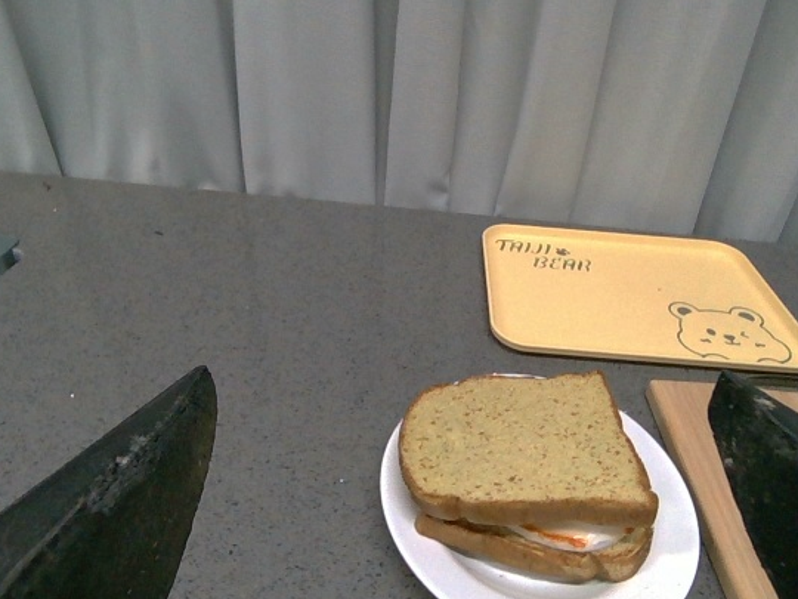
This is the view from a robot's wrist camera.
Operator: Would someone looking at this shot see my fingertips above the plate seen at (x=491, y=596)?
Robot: Yes.
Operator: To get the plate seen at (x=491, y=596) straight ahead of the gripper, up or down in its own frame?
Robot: It's down in the gripper's frame.
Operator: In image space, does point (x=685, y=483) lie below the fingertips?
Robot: Yes.
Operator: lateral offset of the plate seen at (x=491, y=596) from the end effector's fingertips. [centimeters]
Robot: Looks like 4 centimeters to the right.
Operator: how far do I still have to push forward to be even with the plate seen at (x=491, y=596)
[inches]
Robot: Around 5 inches to go.
